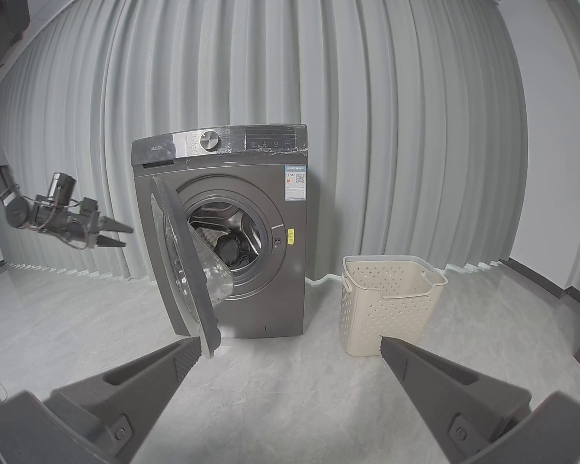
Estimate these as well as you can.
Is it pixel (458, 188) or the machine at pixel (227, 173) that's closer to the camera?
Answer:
The machine at pixel (227, 173).
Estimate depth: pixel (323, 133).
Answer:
About 995 millimeters.
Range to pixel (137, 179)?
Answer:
About 545 millimeters.
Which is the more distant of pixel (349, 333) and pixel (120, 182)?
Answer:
Pixel (120, 182).
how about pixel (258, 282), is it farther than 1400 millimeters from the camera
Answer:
No.
